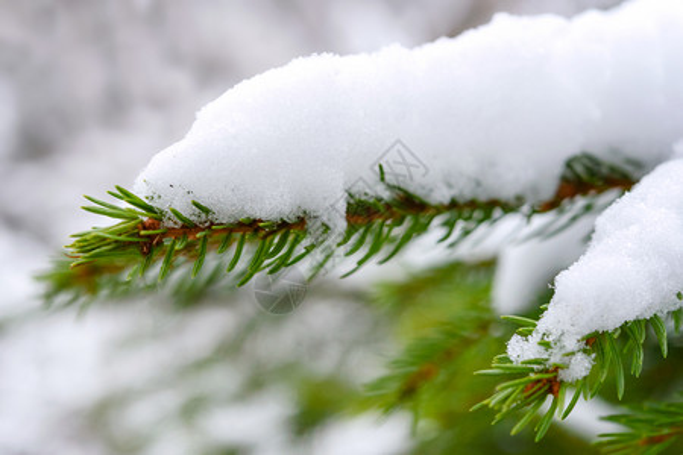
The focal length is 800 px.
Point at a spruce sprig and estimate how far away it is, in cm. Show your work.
Location: (292, 237)
Endpoints: (41, 278), (629, 187)
Size in the image = √((629 − 41)² + (278 − 187)²) = 595 px
Actual size ≈ 20.0 cm
Depth = focal length × actual size / size in the image = 800 × 20.0 / 595 = 26.9 cm
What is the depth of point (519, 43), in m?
0.290
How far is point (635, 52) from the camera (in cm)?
29.3
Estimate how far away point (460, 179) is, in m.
0.284
